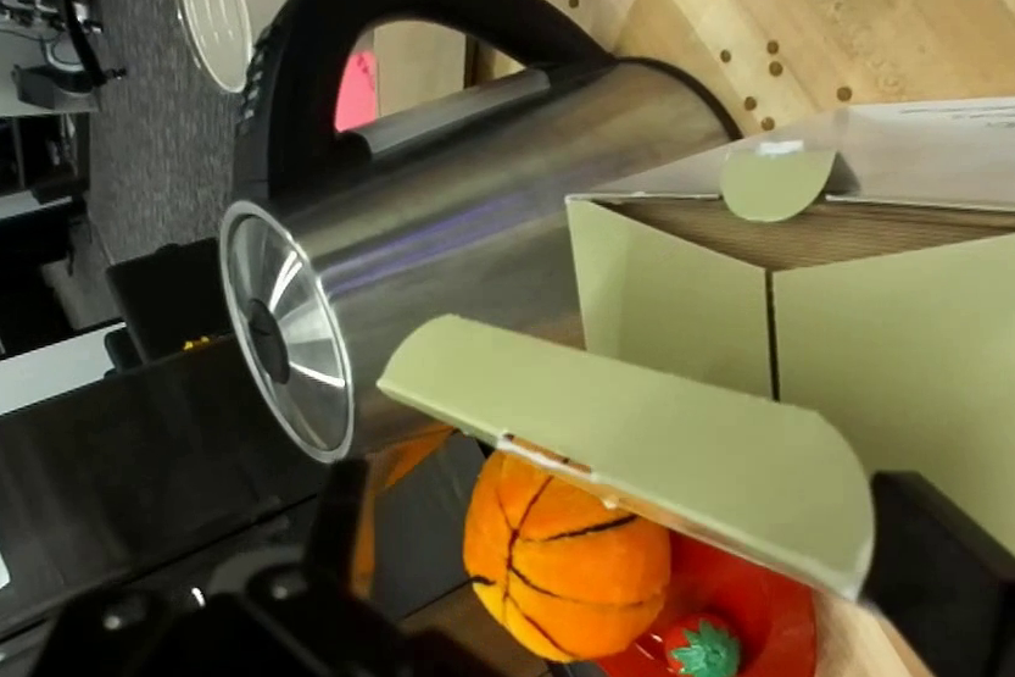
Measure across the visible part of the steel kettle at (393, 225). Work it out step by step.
Physical size ≈ 22.7 cm
Endpoints: (264, 398), (555, 9)
Size in the image = √((555 − 264)² + (398 − 9)²) = 486 px
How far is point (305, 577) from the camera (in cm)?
11.5
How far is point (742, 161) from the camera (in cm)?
23.7
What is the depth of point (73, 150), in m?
5.300
